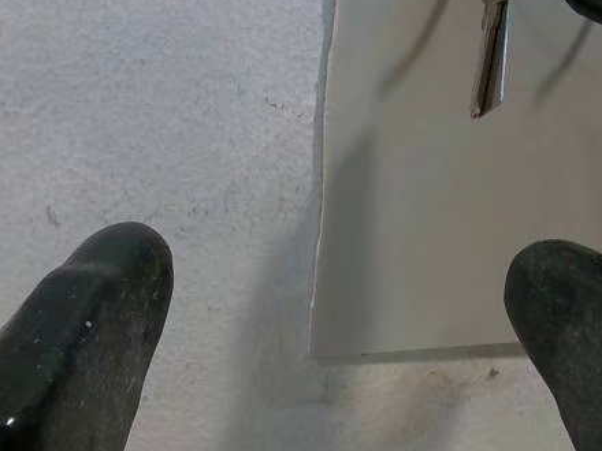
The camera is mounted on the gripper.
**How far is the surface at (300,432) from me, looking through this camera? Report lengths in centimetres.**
24.8 centimetres

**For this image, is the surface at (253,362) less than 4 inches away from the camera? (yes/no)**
No

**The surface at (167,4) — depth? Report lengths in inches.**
6.8 inches

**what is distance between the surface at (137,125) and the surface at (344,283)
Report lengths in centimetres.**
10.0 centimetres

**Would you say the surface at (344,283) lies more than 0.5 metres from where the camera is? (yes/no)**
No

